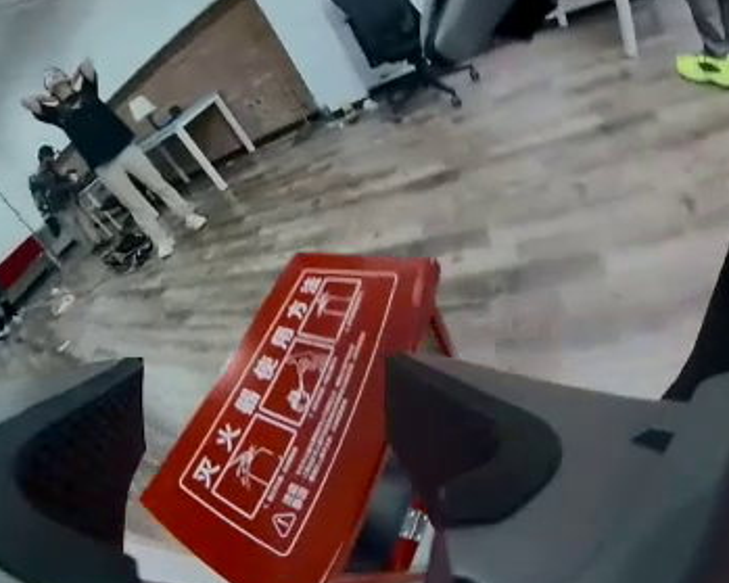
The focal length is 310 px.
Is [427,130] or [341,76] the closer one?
[427,130]

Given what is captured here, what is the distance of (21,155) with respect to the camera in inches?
113.34

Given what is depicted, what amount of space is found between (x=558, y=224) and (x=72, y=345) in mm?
2851

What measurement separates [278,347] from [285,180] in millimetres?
1900

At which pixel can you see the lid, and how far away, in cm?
[293, 427], 28.4 cm

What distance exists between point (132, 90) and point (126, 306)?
8.237ft

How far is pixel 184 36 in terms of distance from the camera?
1.899 meters

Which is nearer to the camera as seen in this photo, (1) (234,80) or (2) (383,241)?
(2) (383,241)

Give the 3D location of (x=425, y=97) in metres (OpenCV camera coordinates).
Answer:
(0.487, -1.293, 1.959)

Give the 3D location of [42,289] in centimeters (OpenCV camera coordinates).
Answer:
(-471.9, 30.6, 325.9)

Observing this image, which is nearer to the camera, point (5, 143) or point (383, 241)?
point (383, 241)

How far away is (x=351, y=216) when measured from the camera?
4.708ft

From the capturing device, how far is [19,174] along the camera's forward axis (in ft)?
9.948

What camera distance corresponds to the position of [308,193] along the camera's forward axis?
175.7 cm

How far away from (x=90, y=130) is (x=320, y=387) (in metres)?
2.208

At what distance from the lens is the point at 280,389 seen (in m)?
0.311

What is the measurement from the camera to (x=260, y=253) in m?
1.539

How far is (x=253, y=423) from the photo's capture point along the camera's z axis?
11.49 inches
